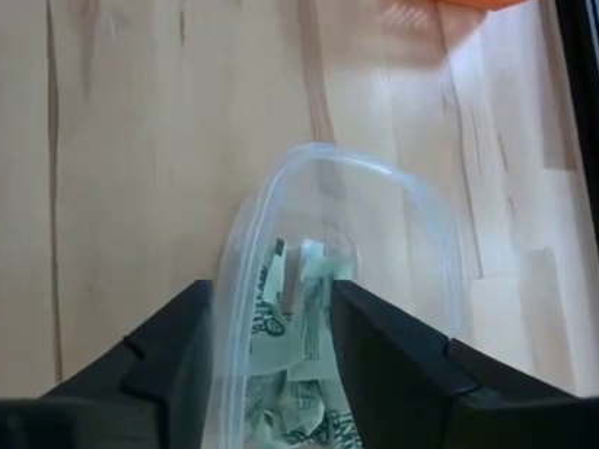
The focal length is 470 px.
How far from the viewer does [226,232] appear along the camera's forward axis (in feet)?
0.66

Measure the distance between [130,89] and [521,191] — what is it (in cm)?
25.0

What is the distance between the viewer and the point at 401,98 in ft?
0.90

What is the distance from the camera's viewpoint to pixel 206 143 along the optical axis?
20.1 centimetres

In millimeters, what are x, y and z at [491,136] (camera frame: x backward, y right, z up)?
(-313, 119, 55)

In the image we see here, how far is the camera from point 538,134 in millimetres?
342

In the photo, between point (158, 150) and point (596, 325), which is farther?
point (596, 325)

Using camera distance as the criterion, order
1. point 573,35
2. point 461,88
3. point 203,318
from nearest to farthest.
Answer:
1. point 203,318
2. point 461,88
3. point 573,35

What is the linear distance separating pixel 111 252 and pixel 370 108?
0.16m

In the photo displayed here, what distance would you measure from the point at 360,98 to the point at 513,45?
153 mm

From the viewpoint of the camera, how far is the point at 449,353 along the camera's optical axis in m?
0.08

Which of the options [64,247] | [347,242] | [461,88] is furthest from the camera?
[461,88]

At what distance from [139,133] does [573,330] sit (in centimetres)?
29.7

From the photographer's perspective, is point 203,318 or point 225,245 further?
point 225,245

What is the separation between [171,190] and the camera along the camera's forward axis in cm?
18.9

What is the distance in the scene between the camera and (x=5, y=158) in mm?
156

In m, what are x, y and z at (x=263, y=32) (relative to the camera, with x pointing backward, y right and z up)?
(-0.227, -0.018, 0.092)

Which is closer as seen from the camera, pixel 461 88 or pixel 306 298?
pixel 306 298

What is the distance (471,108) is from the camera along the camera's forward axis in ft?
1.01

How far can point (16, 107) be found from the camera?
0.525 ft

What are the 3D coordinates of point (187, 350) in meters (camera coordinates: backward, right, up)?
(-0.071, -0.017, -0.019)

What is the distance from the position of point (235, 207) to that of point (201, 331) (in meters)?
0.13

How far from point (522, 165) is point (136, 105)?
0.25m
